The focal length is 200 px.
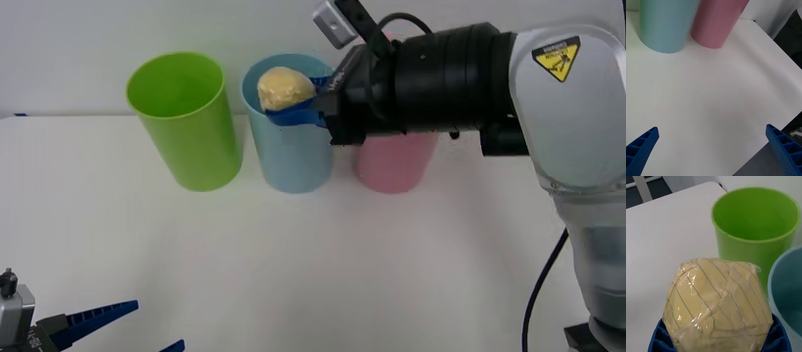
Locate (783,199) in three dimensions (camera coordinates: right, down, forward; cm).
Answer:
(13.9, -12.9, 39.0)

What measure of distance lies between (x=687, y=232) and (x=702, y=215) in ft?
0.342

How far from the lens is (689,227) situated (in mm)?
697

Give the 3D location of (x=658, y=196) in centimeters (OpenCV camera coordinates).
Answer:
(-67.5, -82.5, 238.3)

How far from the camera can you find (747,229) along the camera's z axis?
0.488 meters

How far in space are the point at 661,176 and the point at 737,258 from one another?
2.658 meters

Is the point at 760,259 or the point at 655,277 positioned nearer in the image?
the point at 760,259

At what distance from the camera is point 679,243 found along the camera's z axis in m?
0.652

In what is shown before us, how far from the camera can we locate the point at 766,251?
1.108ft

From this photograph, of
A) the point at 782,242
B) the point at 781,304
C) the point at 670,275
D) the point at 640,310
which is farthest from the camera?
the point at 670,275

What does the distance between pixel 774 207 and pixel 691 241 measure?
0.312m

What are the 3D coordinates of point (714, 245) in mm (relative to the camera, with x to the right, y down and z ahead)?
(3, -58, 628)

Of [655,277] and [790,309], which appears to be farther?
[655,277]

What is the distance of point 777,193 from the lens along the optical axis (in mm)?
394

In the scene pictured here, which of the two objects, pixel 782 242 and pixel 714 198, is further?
pixel 714 198

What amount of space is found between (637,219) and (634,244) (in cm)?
13.5

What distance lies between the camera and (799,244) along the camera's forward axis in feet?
1.704

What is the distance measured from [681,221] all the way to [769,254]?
1.490 feet

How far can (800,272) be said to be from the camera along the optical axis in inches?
13.60

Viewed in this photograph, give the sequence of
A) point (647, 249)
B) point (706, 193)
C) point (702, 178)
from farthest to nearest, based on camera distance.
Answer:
point (702, 178), point (706, 193), point (647, 249)

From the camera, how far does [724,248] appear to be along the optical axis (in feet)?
1.207

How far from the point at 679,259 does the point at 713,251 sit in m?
0.106

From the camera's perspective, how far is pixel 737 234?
494 mm
